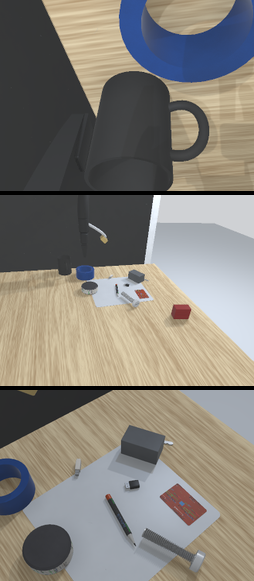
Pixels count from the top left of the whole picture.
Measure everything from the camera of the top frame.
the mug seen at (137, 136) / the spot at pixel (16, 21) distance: 418 mm
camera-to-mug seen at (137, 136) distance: 219 mm
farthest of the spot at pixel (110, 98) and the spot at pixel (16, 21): The spot at pixel (16, 21)
